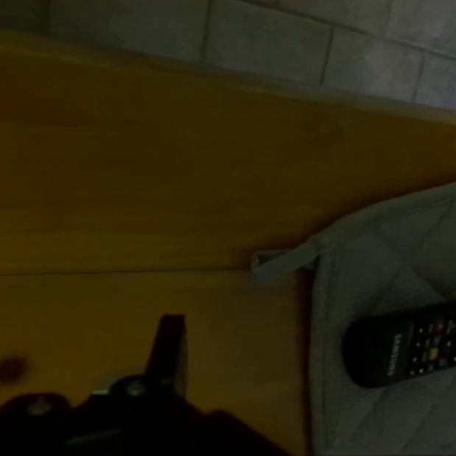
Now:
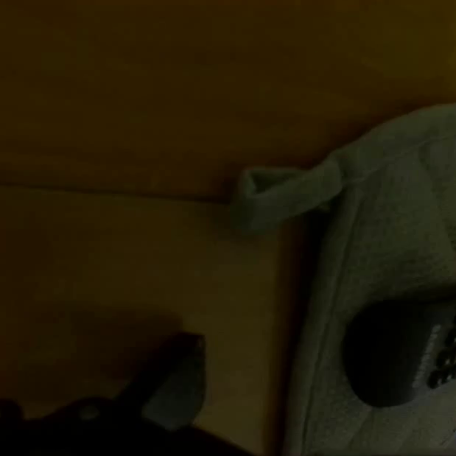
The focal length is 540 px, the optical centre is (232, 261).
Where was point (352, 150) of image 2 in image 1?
[322, 235]
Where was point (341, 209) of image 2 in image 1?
[320, 267]
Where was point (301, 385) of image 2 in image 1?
[315, 373]
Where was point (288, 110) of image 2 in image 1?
[281, 217]
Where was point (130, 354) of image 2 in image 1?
[204, 350]
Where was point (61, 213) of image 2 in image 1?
[164, 281]
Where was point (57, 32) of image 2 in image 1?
[158, 208]
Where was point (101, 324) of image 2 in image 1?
[187, 333]
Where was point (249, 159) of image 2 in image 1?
[261, 245]
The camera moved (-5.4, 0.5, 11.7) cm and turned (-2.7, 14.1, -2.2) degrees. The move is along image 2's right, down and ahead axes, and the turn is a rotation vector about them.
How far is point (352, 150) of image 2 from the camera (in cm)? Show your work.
Same point in image 1: (322, 235)
Lens distortion: small
With the camera's turn undone = (322, 235) rotated by (2.7, -14.1, 2.2) degrees = (190, 211)
Shift in x = 190 - 352 = -162 px
Pixels from centre = 190 - 232 = -42 px
Depth = (focal length * move right - pixels from centre * move ahead) / shift = (540 * (-5.4) - (-42) * 11.7) / (-162) = (-2916 - (-491.4)) / (-162) = -2424.6 / (-162) = 15.0 cm
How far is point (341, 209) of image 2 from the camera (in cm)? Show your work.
Same point in image 1: (320, 267)
Lens distortion: small
With the camera's turn undone = (320, 267) rotated by (2.7, -14.1, 2.2) degrees = (186, 242)
Shift in x = 186 - 341 = -155 px
Pixels from centre = 186 - 232 = -46 px
Depth = (focal length * move right - pixels from centre * move ahead) / shift = (540 * (-5.4) - (-46) * 11.7) / (-155) = (-2916 - (-538.2)) / (-155) = -2377.8 / (-155) = 15.3 cm
